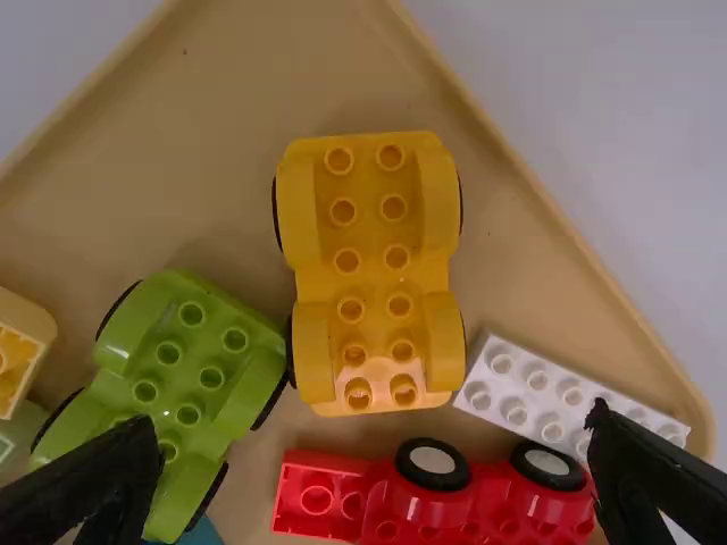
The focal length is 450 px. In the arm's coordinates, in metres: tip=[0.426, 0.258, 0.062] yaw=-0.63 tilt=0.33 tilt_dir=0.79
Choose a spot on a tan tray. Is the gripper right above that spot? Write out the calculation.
Tan tray: pixel (227, 85)
Where the gripper would land: (366, 357)
Error right in the image ≈ -0.048 m
Error up in the image ≈ 0.093 m
Image right, in the arm's axes = (cos(yaw), sin(yaw)) = (cos(-0.63), sin(-0.63)) = (0.808, -0.589)
Image up, in the arm's axes = (-sin(yaw), cos(yaw)) = (0.589, 0.808)
Move = error right × image right + error up × image up = -0.048 × (0.808, -0.589) + 0.093 × (0.589, 0.808) = (0.016, 0.103) m
Goal = tip + move = (0.426, 0.258) + (0.016, 0.103) = (0.442, 0.361) m
Length of the move = √(0.016² + 0.103²) = 0.104 m
Lined up (within 0.02 m)? 0.104 ≥ 0.02, so no
